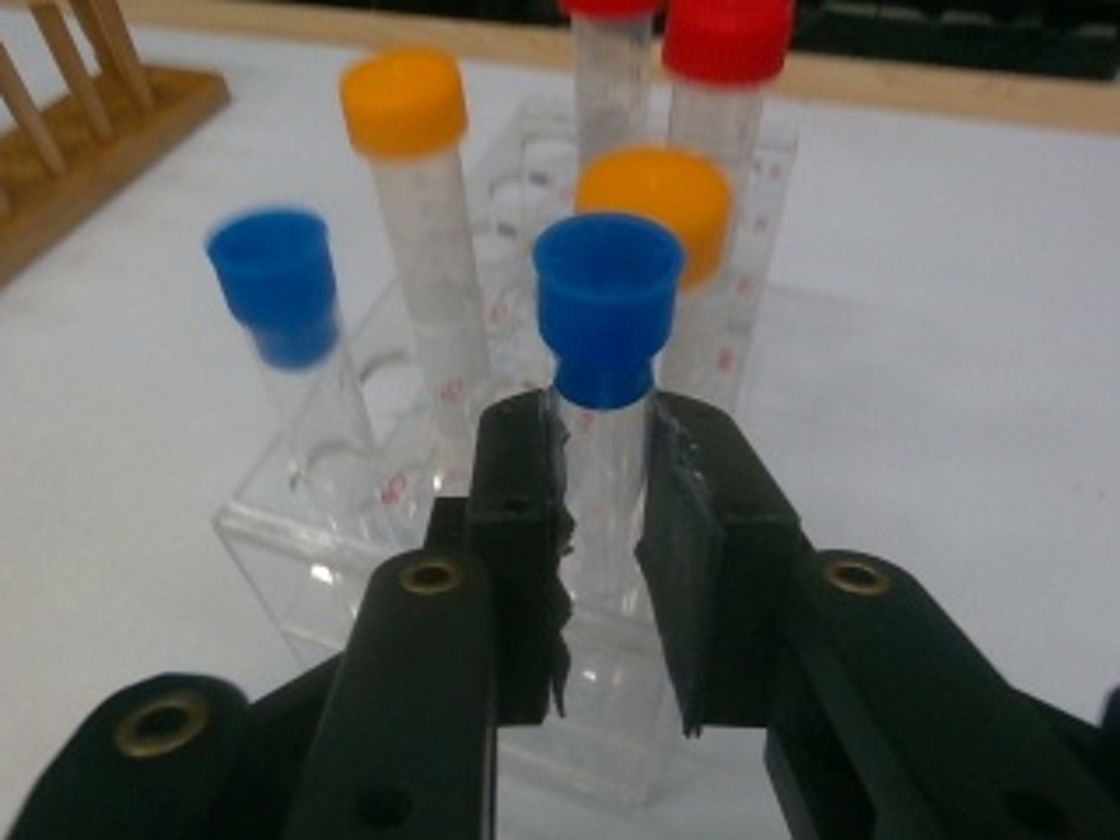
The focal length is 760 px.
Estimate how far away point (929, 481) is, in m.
0.212
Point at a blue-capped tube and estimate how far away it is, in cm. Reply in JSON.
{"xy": [610, 257], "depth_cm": 7.0}
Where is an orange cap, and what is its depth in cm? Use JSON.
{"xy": [404, 85], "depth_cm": 12.4}
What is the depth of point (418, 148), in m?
0.127
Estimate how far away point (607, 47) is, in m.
0.153
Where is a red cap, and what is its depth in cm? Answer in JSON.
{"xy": [729, 36], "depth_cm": 12.2}
